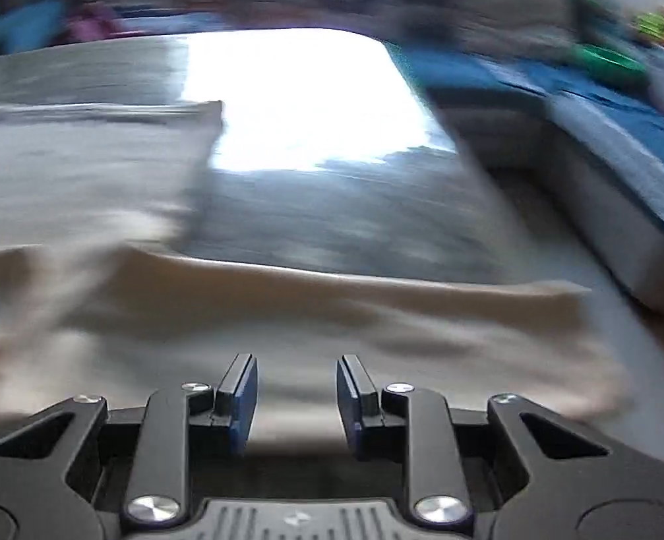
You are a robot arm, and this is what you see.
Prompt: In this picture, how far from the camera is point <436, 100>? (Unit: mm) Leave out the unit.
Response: 1480

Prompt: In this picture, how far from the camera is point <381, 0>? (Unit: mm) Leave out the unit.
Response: 1766

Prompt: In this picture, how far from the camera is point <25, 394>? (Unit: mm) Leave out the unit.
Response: 165

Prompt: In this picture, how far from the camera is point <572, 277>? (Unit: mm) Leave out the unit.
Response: 1356

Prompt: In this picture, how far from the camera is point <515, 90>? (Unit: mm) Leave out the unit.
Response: 1516

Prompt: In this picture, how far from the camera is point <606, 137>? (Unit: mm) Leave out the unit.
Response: 1322

